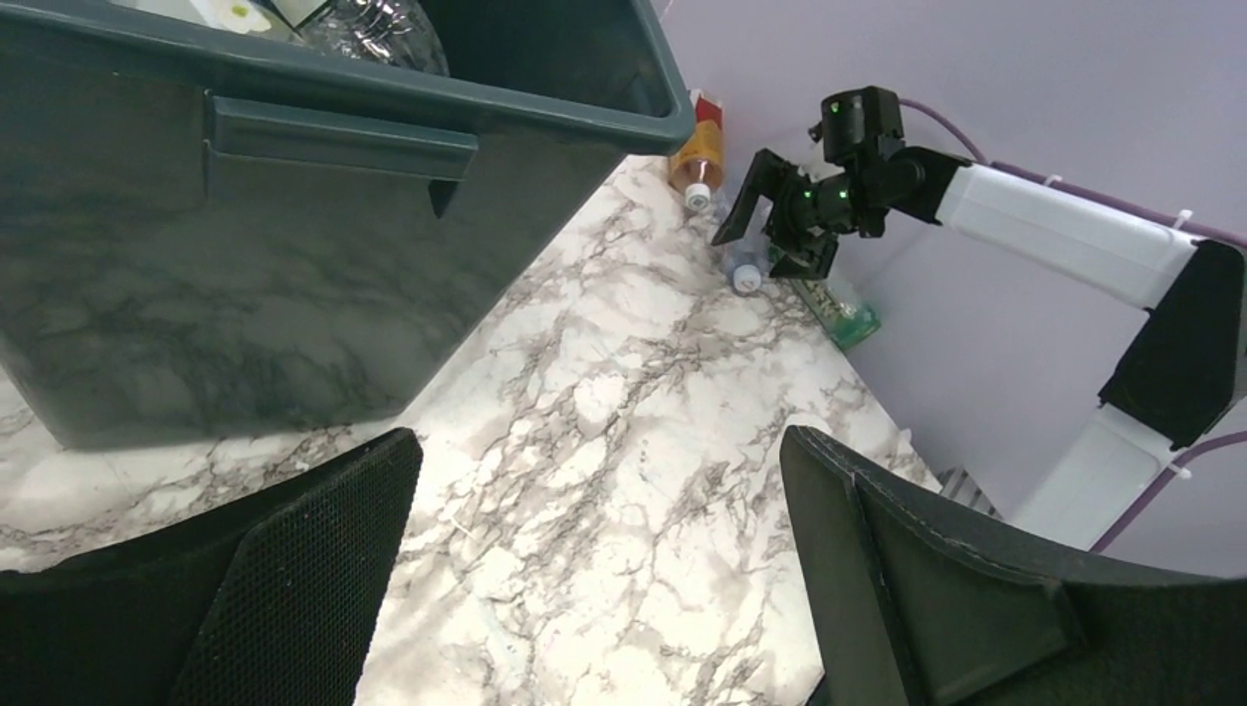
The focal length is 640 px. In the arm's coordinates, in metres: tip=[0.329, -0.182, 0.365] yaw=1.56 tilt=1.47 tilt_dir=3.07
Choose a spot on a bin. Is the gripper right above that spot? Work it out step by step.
Bin: at (283, 206)
Spot straight below the gripper: (342, 656)
Gap right in the picture ≈ -0.088 m
Gap up in the picture ≈ 0.100 m
Picture right, in the arm's axes = (cos(yaw), sin(yaw)) = (cos(1.56), sin(1.56)) = (0.011, 1.000)
Picture up, in the arm's axes = (-sin(yaw), cos(yaw)) = (-1.000, 0.011)
Move = gap right × picture right + gap up × picture up = -0.088 × (0.011, 1.000) + 0.100 × (-1.000, 0.011) = (-0.101, -0.087) m
New position = tip + move = (0.329, -0.182) + (-0.101, -0.087) = (0.228, -0.269) m
Length of the move = √((-0.101)² + (-0.087)²) = 0.133 m
Lined up (within 0.02 m)? 0.133 ≥ 0.02, so no
